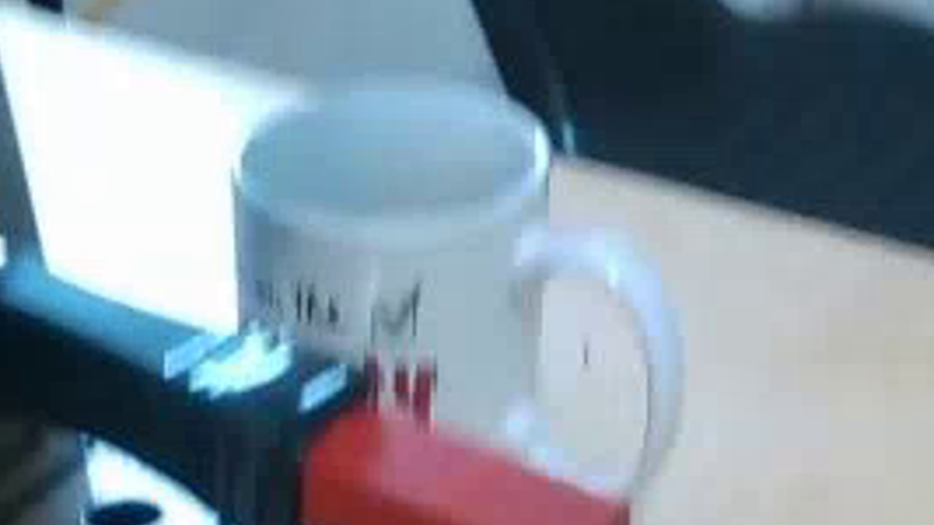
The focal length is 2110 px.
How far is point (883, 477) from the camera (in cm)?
58.0
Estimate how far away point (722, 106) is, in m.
1.205
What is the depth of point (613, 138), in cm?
114.4
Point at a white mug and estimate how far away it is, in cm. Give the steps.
Position in the image: (404, 250)
Endpoints: (247, 151), (679, 367)
Size in the image = sqrt((679 - 247)^2 + (367 - 151)^2) = 483 px
Actual size ≈ 12.5 cm
Distance = focal length * actual size / size in the image = 2110 * 12.5 / 483 = 54.6 cm
